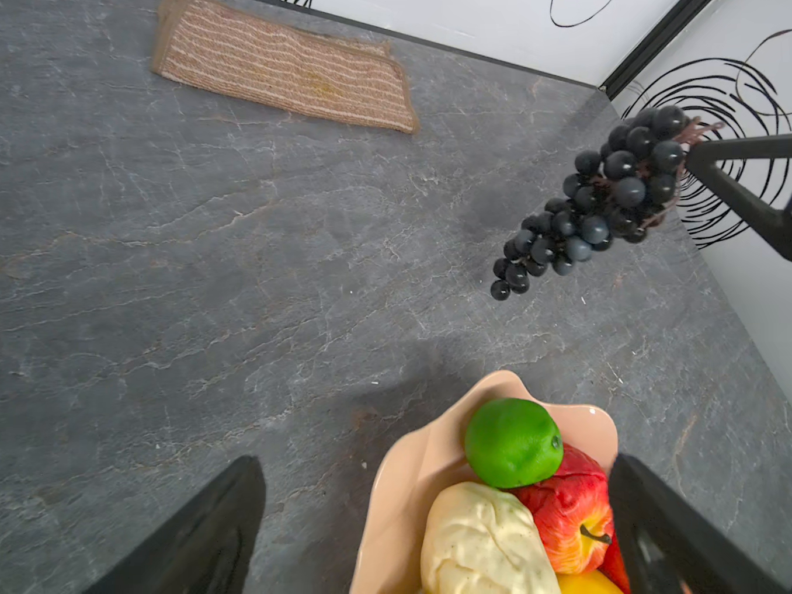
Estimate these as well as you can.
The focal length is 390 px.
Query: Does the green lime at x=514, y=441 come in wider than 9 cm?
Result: No.
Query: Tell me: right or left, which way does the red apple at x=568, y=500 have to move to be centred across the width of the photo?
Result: left
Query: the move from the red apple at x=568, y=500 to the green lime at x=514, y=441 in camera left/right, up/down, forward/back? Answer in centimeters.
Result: left: 3.5, up: 3.7, back: 0.8
